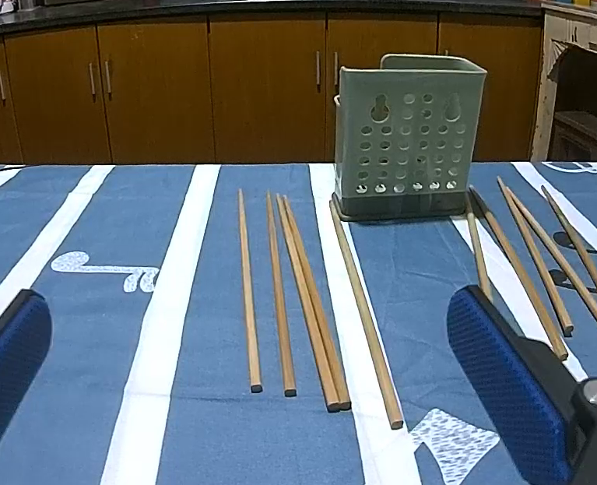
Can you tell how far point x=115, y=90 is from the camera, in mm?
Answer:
Approx. 1488 mm
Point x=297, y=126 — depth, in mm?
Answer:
Approx. 1596 mm
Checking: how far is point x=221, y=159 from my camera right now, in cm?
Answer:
Approx. 165.0 cm
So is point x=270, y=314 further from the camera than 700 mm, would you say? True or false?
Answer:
False
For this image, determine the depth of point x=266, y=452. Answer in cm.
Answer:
Approx. 24.0 cm
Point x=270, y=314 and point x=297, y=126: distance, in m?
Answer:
Approx. 1.334 m
